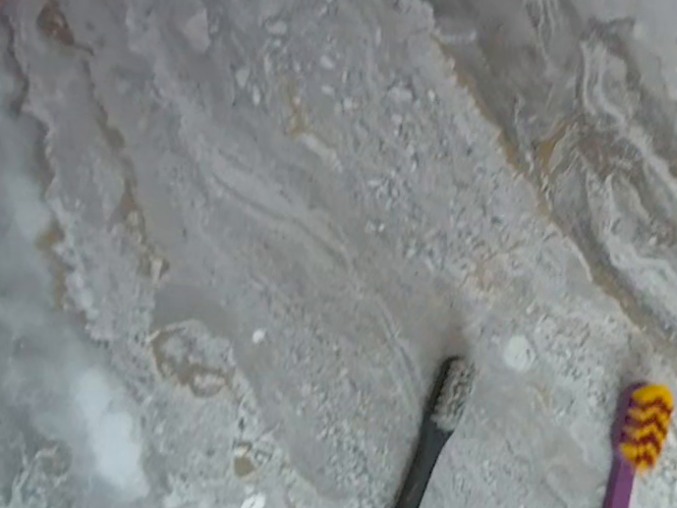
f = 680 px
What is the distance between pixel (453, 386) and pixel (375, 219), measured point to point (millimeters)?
roughly 52mm
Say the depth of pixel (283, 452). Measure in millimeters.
roughly 201mm
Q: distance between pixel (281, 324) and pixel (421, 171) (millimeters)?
roughly 59mm
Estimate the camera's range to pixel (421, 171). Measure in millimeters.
roughly 211mm
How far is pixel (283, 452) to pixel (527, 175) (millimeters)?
roughly 107mm
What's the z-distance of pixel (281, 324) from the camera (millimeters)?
roughly 204mm
